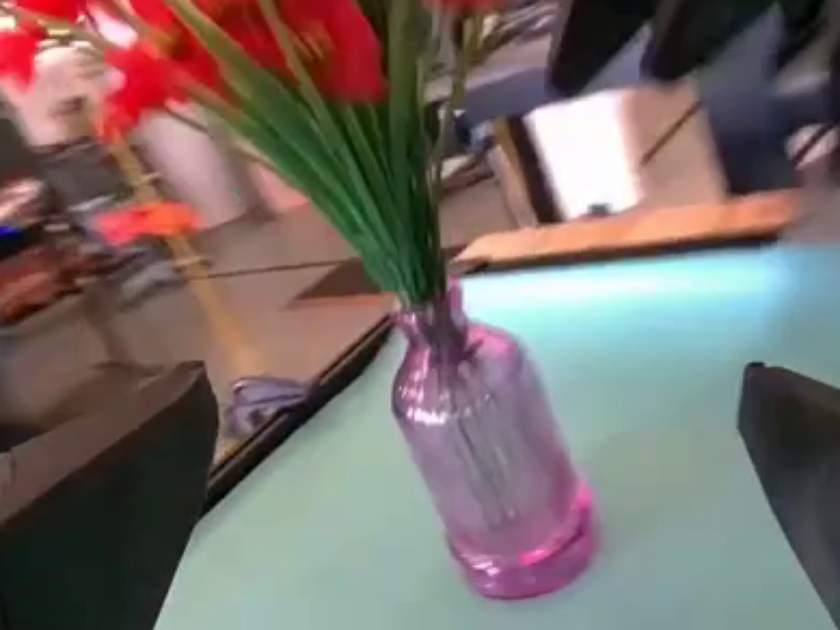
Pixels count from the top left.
<question>Measured side to side, is the purple vase larger than 8 centimetres?</question>
<answer>No</answer>
<question>What is the real-world size of the purple vase at its longest, in cm? Tell me briefly.</question>
<answer>In real life, the purple vase is about 12.7 centimetres long.</answer>
